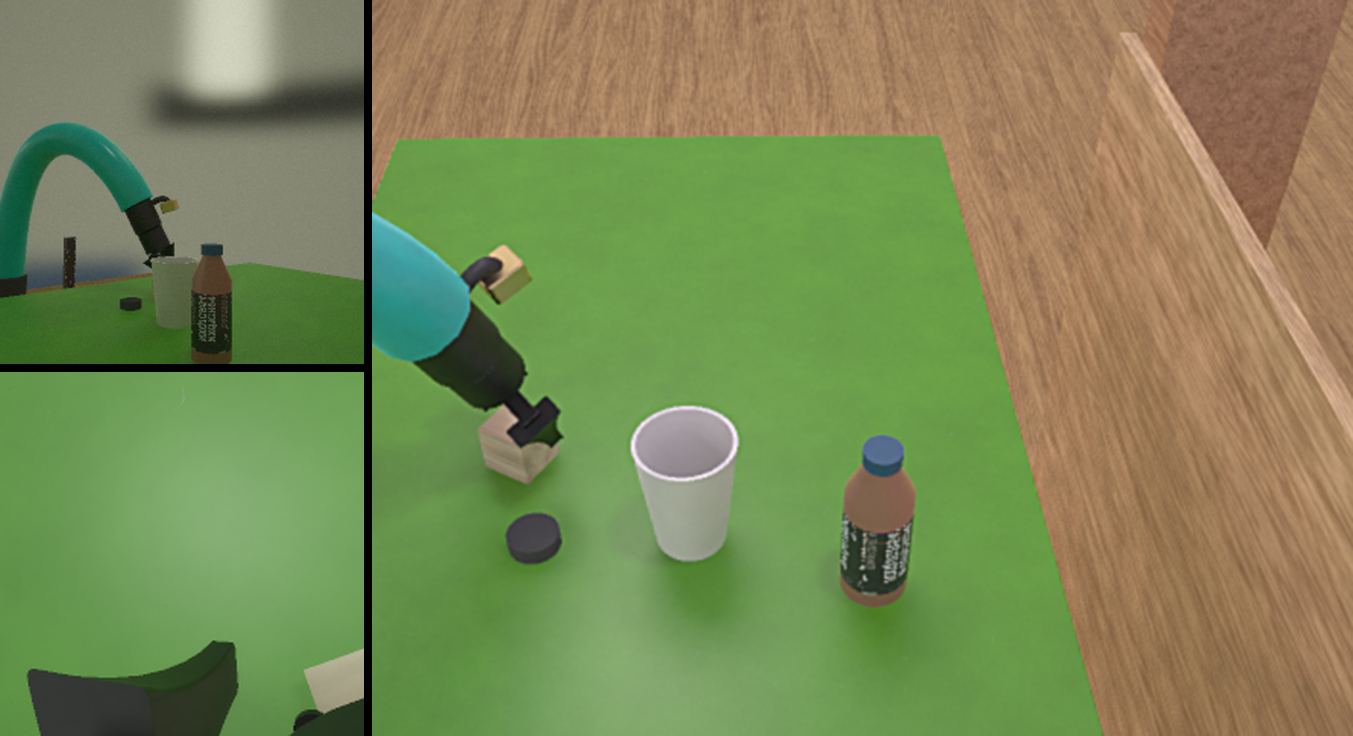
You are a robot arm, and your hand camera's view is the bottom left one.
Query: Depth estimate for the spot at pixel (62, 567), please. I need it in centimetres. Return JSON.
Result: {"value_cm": 23.5}
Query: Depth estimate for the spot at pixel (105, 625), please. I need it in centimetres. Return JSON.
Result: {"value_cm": 21.9}
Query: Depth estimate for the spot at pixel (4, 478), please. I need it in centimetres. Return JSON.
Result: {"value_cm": 26.3}
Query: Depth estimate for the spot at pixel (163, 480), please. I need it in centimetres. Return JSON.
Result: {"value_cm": 22.1}
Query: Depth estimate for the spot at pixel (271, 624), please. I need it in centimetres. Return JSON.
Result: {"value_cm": 18.9}
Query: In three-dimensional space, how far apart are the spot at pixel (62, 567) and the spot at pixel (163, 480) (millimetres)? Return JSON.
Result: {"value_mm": 60}
